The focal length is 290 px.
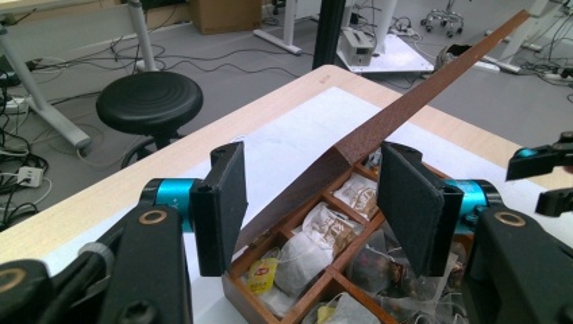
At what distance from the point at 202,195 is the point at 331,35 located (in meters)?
1.341

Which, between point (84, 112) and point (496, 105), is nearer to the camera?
point (84, 112)

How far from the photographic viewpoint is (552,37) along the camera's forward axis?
249.5 centimetres

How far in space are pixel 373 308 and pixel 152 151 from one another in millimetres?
1184

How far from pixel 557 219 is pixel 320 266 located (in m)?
0.346

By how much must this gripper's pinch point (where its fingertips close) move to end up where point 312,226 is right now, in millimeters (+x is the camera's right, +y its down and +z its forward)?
(16, 56, 175)

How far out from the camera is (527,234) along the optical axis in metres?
0.064

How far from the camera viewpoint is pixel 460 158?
0.447m

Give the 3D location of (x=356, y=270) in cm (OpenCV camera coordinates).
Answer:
(6.1, 9.5, 25.6)

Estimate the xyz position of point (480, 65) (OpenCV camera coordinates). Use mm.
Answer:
(1480, -740, 2225)

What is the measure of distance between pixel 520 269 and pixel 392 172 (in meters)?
0.047

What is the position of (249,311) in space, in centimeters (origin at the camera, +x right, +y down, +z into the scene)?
(-3.0, 12.0, 23.5)

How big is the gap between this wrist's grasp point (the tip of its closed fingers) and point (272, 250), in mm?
170

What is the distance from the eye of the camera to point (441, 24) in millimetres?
2802

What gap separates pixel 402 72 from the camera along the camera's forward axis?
2.047m

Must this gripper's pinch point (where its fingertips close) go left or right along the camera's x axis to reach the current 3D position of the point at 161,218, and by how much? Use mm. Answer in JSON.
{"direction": "left", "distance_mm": 39}

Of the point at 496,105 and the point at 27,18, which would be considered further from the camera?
the point at 496,105

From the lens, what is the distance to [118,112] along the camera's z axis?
2.754ft

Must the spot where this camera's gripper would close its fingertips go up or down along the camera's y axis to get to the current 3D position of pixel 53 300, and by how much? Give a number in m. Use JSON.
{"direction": "down", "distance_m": 0.018}

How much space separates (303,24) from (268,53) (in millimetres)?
692

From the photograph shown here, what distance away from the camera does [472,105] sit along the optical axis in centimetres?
182.4

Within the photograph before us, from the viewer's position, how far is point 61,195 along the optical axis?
1148mm

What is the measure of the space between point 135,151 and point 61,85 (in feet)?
3.056

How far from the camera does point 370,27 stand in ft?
8.696

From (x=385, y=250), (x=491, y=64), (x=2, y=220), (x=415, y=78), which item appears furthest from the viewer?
(x=491, y=64)

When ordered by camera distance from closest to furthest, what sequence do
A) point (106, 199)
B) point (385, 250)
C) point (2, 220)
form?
1. point (385, 250)
2. point (106, 199)
3. point (2, 220)

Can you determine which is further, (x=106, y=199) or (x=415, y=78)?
(x=415, y=78)
